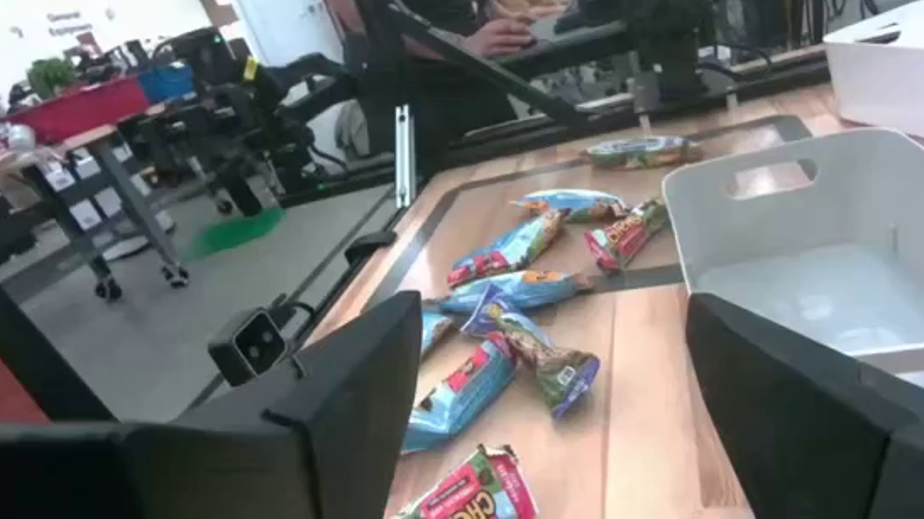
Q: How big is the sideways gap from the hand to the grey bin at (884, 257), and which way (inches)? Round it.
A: Estimate: 9 in right.
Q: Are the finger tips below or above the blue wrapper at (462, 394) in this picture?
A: The finger tips appear above the blue wrapper at (462, 394) in the picture.
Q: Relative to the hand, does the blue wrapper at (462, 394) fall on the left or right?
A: Left.
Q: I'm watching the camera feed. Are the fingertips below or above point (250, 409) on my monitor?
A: The fingertips appear above point (250, 409) in the picture.
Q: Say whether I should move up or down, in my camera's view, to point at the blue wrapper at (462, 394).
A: Down from the camera's view.
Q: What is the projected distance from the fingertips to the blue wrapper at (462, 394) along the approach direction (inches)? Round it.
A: 7 in ahead.
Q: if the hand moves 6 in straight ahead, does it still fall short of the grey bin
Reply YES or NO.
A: YES
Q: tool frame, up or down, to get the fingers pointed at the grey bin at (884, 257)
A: Go down.
